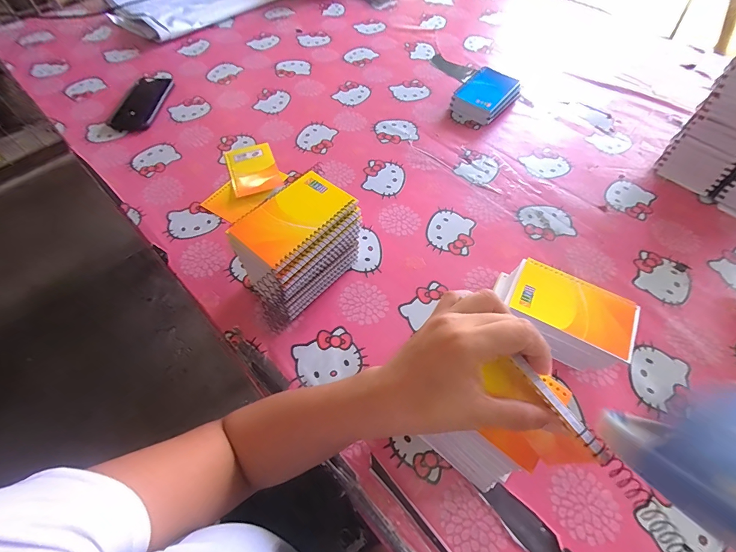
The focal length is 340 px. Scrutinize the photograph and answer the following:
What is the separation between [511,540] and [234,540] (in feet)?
0.867

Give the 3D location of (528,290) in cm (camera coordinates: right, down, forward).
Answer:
(19.1, 1.7, 40.8)

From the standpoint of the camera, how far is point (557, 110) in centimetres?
69.3

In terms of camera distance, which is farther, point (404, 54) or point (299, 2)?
point (299, 2)

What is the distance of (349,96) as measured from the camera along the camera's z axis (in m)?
0.717

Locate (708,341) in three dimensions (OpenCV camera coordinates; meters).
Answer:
(0.434, 0.084, 0.437)

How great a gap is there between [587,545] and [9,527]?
0.434 meters

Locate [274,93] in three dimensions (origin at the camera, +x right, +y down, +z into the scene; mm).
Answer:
(-198, -386, 725)

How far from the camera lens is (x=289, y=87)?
738 mm

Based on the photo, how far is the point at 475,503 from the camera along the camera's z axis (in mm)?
345

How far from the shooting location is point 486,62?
0.797 metres

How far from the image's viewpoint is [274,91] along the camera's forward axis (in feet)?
2.385

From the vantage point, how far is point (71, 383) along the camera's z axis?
136.8 centimetres

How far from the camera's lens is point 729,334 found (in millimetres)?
444

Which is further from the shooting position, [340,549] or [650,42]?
[650,42]

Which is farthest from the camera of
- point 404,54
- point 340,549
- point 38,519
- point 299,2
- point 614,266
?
point 299,2

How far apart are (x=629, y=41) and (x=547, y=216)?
682 millimetres

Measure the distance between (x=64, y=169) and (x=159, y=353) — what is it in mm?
749

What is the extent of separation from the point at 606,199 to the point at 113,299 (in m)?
1.739

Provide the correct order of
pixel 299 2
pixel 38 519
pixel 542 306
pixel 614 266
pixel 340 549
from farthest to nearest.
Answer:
pixel 299 2
pixel 614 266
pixel 340 549
pixel 542 306
pixel 38 519

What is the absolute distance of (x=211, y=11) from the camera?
2.995 feet

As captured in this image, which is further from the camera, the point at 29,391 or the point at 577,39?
the point at 29,391

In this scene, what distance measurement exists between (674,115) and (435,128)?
1.585 feet
